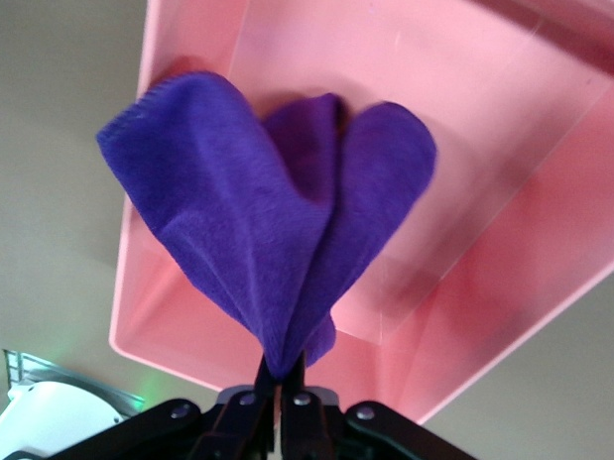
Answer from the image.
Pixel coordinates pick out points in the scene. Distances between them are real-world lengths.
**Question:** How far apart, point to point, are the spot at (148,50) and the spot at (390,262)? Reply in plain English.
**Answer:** approx 24.2cm

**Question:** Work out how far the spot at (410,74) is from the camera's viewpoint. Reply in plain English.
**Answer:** I'd estimate 24.4cm.

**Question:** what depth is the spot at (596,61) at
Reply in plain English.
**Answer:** Roughly 22.0cm from the viewpoint.

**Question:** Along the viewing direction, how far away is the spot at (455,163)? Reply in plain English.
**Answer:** Roughly 27.1cm.

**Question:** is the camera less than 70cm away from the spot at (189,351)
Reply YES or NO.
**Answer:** YES

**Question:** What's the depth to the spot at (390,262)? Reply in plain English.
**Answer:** Its depth is about 33.1cm.

